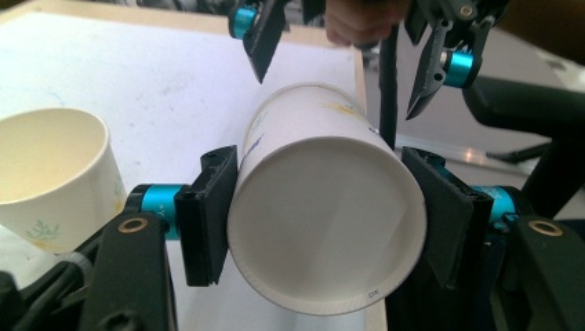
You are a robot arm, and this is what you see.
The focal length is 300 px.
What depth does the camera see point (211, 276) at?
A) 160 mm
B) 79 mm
B) 79 mm
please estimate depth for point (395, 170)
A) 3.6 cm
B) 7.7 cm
B) 7.7 cm
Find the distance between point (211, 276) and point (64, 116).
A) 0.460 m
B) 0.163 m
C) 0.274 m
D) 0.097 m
B) 0.163 m
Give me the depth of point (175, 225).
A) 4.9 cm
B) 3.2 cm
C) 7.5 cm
C) 7.5 cm
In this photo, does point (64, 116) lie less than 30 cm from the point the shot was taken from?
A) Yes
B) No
A) Yes
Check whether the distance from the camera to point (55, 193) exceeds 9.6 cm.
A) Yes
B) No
A) Yes
